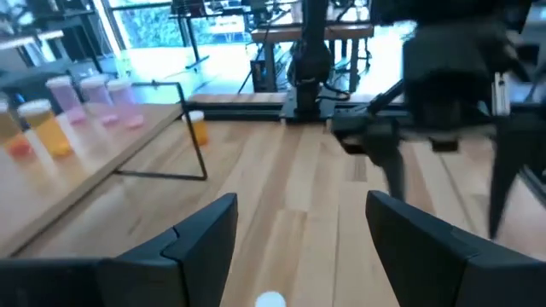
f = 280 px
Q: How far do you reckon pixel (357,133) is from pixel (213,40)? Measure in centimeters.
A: 455.4 cm or so.
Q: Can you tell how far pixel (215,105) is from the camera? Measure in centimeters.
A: Somewhere near 75.0 cm.
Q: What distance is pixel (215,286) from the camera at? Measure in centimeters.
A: It's about 8.0 cm away.
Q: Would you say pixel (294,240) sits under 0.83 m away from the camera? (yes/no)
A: Yes
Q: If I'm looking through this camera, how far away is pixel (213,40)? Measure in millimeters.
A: Estimated at 4307 mm.
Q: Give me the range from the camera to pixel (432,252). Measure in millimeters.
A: Looks like 67 mm.
